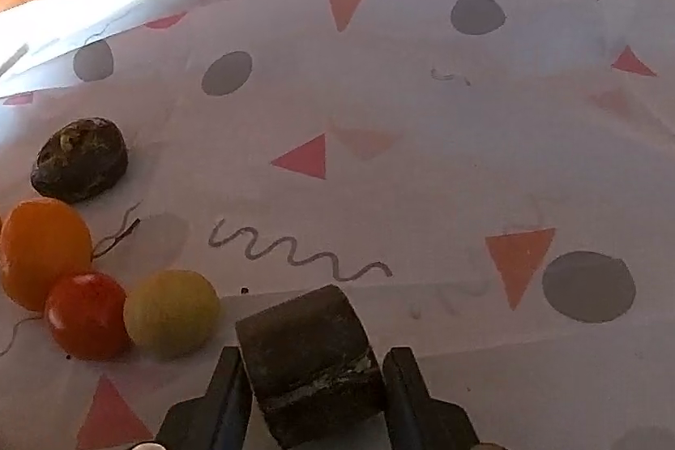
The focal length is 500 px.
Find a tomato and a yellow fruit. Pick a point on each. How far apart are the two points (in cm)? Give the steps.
Tomato: pixel (85, 304), depth: about 14.0 cm
Yellow fruit: pixel (171, 311), depth: about 13.8 cm
Gap in the image plane: about 2.9 cm
Depth gap = 14.0 - 13.8 = 0.2 cm
Total distance = sqrt(gap in the image plane^2 + depth gap^2) = sqrt(2.9^2 + 0.2^2) = 2.9 cm
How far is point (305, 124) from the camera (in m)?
0.218
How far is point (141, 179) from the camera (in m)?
0.213
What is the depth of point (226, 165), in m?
0.209
